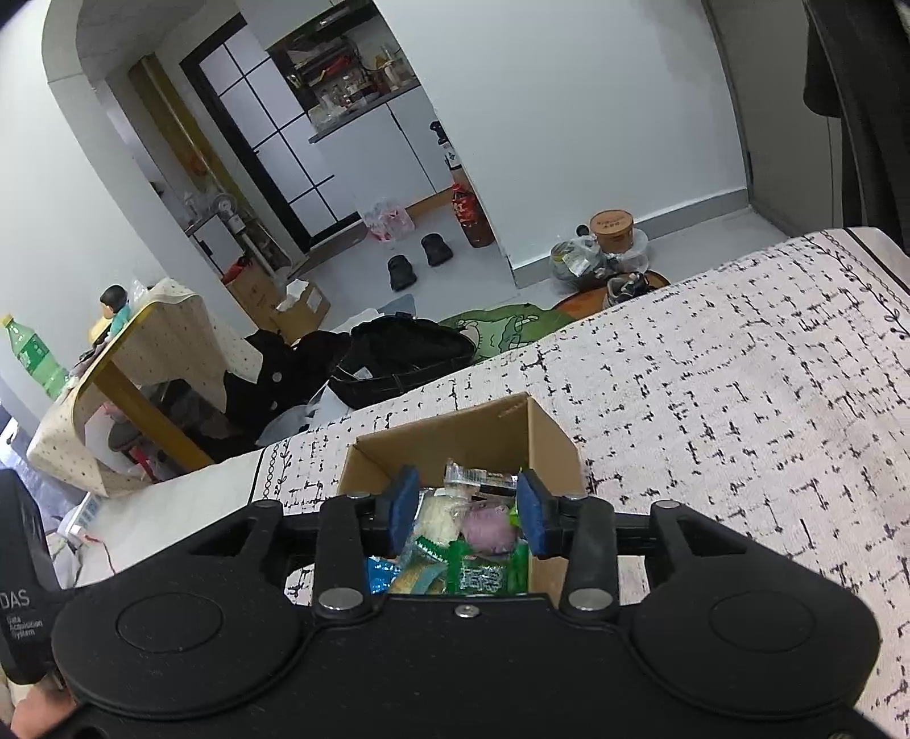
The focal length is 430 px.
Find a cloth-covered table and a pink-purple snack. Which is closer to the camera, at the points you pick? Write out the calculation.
Cloth-covered table: at (154, 347), depth ≈ 99.9 cm
Pink-purple snack: at (487, 526), depth ≈ 28.0 cm
Compare the depths: 28.0 < 99.9
Closer: pink-purple snack
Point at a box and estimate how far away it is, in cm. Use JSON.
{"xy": [455, 432], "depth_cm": 30.8}
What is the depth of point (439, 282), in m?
1.70
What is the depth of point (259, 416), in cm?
132.9
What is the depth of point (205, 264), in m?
1.53
